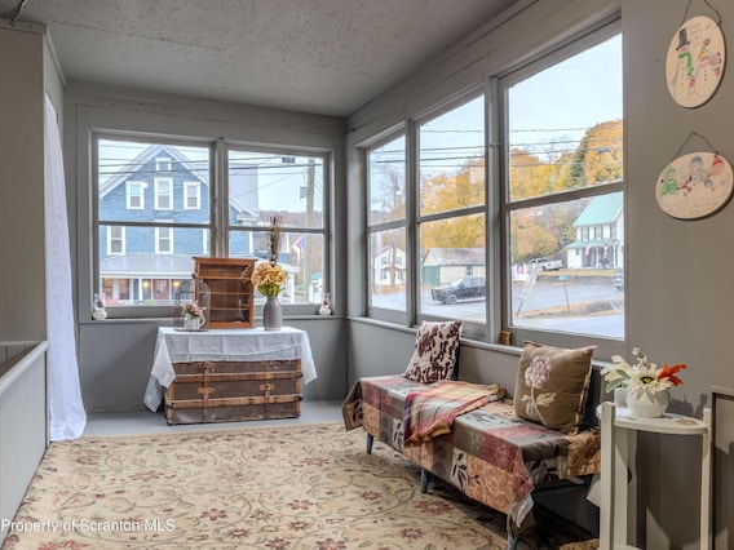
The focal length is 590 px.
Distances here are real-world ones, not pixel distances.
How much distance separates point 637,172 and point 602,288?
0.64 meters

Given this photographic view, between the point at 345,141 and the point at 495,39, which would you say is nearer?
the point at 495,39

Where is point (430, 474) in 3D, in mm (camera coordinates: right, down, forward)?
(379, 1185, 3501)

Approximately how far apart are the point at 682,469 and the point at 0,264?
13.2 ft

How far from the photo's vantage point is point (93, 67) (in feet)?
15.4

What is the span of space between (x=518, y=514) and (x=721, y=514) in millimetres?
745

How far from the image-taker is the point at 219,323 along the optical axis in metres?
5.35

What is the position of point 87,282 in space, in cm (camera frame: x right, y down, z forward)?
(-243, 6, 511)

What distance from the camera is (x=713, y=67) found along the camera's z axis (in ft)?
7.51

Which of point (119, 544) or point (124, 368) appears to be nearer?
point (119, 544)

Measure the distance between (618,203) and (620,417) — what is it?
112 cm

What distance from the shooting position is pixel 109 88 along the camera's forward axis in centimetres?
512

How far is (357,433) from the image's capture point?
4.66 m

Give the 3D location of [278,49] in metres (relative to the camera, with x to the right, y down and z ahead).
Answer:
(-0.64, -1.63, 4.25)

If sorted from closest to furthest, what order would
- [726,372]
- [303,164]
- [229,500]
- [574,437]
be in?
[726,372], [574,437], [229,500], [303,164]

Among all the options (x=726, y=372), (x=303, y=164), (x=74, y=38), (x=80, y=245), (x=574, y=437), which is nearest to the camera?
(x=726, y=372)

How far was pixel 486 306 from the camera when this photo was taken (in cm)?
381

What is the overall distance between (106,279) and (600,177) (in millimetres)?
4221

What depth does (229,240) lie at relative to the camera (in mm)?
5702

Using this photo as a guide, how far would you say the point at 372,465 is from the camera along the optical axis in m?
3.84

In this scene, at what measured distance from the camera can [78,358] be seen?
5085 millimetres

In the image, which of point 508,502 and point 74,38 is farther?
point 74,38

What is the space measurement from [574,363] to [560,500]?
82 centimetres
